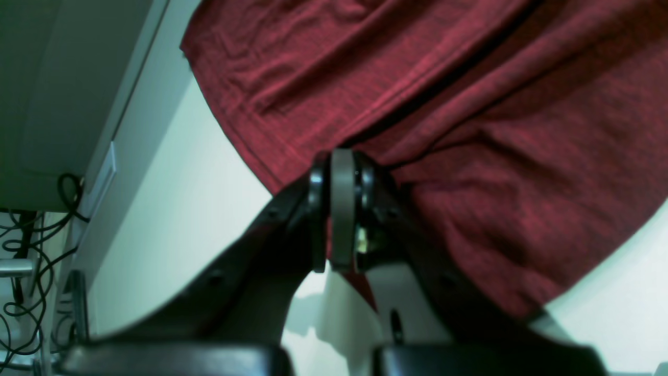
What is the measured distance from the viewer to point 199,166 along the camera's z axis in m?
0.247

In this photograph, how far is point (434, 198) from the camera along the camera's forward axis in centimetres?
11.5

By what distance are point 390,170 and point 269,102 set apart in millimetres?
106

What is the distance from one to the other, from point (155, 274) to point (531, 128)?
320 millimetres

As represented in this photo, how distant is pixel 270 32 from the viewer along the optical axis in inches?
8.09

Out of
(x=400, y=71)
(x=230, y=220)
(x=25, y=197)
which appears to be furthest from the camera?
(x=25, y=197)

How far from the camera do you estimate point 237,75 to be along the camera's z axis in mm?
225

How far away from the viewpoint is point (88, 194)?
488 millimetres

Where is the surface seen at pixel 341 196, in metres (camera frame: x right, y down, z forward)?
(0.000, 0.002, 0.093)

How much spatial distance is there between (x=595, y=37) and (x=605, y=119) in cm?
2.7

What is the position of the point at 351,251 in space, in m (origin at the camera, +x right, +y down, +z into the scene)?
(0.004, 0.021, 0.100)

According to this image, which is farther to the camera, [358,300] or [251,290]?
[358,300]

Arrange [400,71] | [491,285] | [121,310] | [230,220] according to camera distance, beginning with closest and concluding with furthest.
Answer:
[491,285] → [400,71] → [230,220] → [121,310]

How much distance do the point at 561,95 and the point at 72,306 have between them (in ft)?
1.952

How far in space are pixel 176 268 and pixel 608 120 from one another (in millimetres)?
292

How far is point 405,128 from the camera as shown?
0.422 ft

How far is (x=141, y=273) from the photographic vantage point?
298 mm

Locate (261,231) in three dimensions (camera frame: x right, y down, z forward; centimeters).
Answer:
(-2.2, 1.1, 7.8)

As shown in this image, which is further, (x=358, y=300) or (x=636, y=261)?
(x=358, y=300)

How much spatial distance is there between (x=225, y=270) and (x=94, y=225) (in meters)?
0.524

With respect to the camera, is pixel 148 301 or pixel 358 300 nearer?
pixel 358 300

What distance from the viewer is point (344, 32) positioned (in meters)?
0.159

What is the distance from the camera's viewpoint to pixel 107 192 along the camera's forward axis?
1.383 feet
